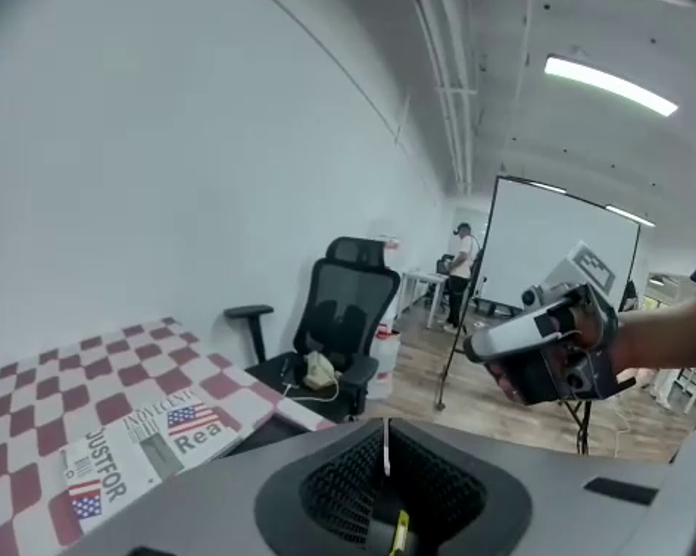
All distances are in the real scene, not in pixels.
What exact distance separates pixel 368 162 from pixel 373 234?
0.586 metres

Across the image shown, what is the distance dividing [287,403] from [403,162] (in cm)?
244.2

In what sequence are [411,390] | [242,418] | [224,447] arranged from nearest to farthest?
[224,447] < [242,418] < [411,390]

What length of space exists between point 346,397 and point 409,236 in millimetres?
2405

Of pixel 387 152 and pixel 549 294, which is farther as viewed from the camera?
pixel 387 152

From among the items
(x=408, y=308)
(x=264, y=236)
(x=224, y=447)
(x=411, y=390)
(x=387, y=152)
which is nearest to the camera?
(x=224, y=447)

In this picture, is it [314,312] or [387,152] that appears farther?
[387,152]

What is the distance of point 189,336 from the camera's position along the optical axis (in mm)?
591

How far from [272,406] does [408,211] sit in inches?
103.26

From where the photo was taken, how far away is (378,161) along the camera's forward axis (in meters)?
1.781

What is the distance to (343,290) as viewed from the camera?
1181 mm

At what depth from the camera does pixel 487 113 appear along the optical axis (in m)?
2.720

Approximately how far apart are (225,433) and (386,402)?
4.580 ft

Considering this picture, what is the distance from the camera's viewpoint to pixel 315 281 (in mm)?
1251

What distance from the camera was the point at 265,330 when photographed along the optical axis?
3.638 ft

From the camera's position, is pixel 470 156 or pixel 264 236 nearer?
pixel 264 236

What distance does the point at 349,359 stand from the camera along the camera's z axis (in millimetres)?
1090

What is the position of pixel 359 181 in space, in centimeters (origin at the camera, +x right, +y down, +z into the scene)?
(7.4, -71.6, 161.0)

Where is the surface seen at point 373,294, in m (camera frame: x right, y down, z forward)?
(0.125, 0.085, 1.120)

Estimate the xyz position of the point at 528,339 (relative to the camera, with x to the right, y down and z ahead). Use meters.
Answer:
(0.144, 0.046, 0.138)

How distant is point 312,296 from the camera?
122.9 centimetres

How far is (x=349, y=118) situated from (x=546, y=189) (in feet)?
4.565

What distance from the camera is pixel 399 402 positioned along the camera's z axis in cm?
141.2
